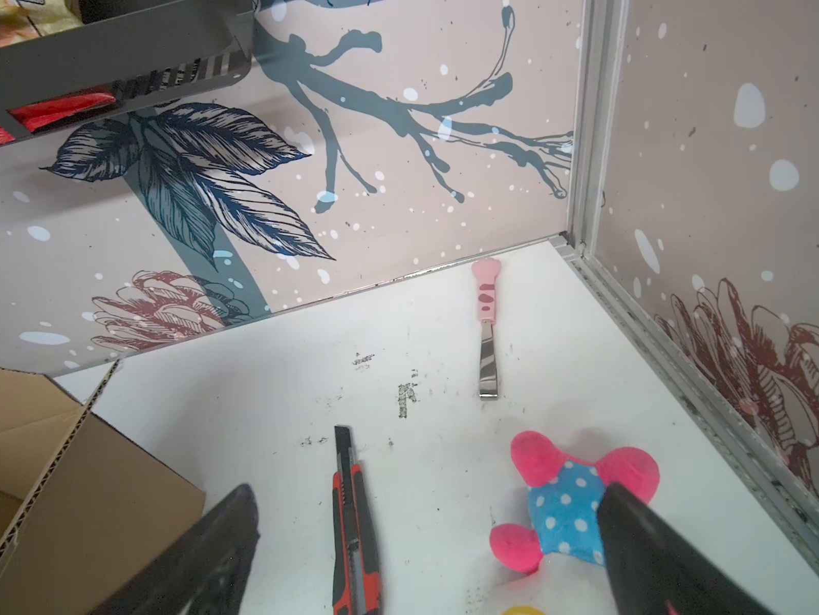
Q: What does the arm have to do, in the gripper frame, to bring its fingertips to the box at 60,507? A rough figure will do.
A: left by 24 centimeters, down by 13 centimeters, forward by 9 centimeters
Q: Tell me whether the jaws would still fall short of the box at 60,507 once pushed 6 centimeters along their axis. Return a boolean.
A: true
